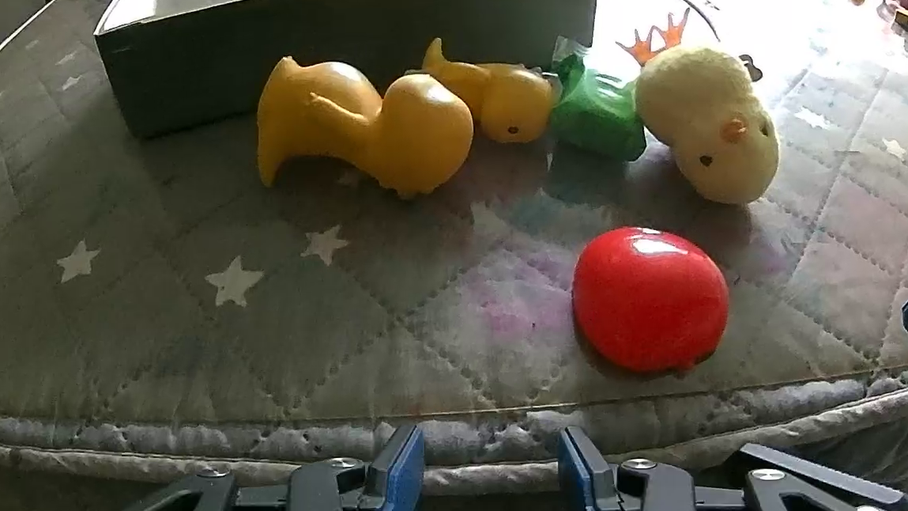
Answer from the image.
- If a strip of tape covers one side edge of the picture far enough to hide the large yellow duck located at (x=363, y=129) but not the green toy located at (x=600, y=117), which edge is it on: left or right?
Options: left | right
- left
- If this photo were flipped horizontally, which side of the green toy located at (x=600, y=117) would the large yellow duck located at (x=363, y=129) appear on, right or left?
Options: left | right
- right
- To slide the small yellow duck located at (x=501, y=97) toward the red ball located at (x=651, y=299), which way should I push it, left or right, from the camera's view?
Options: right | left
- right
